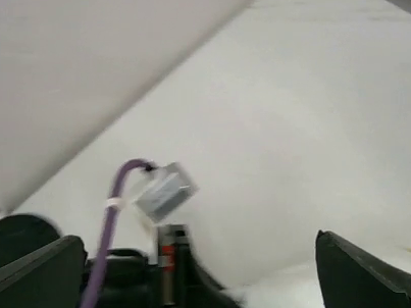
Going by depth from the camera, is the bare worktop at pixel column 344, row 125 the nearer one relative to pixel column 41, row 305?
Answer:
no
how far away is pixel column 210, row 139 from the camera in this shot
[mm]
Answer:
620
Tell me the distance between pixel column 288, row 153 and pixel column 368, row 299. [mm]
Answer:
455
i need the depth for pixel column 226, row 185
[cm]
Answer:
56.5
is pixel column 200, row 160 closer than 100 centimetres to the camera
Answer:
yes
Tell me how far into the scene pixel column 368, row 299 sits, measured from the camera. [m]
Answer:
0.096
